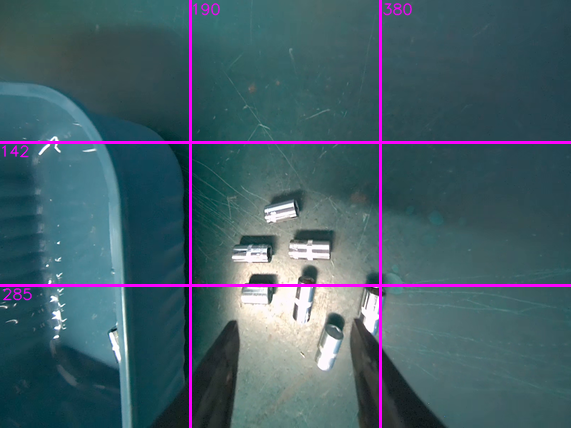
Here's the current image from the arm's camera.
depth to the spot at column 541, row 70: 0.119 m
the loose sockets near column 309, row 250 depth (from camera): 0.152 m
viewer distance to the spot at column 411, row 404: 0.061 m
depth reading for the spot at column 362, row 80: 0.139 m
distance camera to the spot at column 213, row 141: 0.167 m
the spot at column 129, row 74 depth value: 0.174 m
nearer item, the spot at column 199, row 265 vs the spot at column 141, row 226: the spot at column 141, row 226
